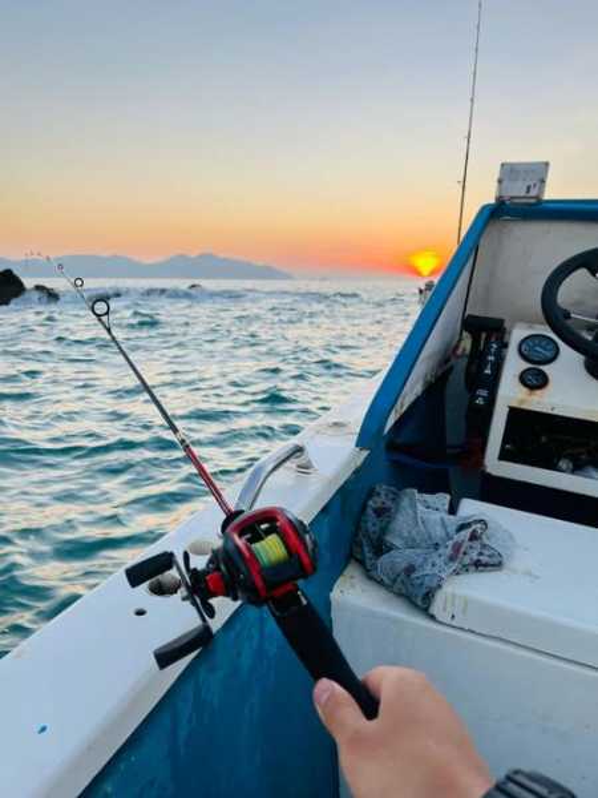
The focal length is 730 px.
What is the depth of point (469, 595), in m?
1.284
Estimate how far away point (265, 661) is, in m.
1.199
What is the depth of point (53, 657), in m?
0.916
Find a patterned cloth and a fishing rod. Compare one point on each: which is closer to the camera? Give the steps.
Patterned cloth: at (424, 543), depth ≈ 145.4 cm
Fishing rod: at (243, 565), depth ≈ 76.8 cm
Compare the depths: 76.8 < 145.4
Closer to the camera: fishing rod
